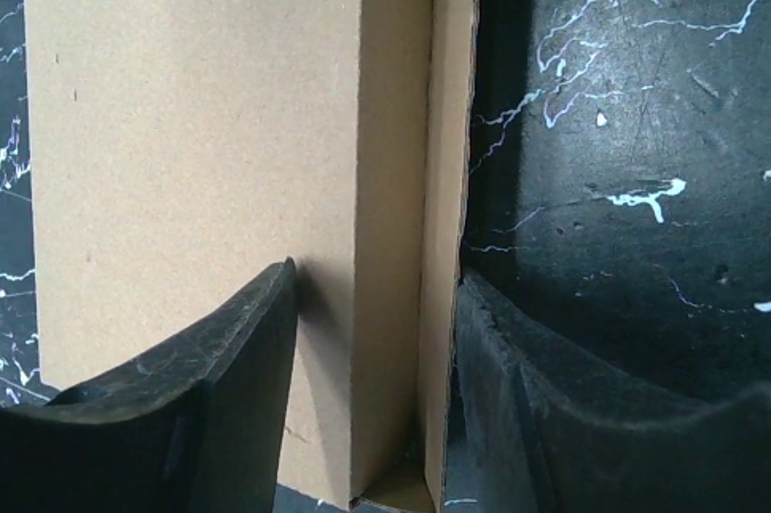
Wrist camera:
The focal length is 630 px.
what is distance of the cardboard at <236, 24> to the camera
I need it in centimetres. Approximately 15.1 centimeters
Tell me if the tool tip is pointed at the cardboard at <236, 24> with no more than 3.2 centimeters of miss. No
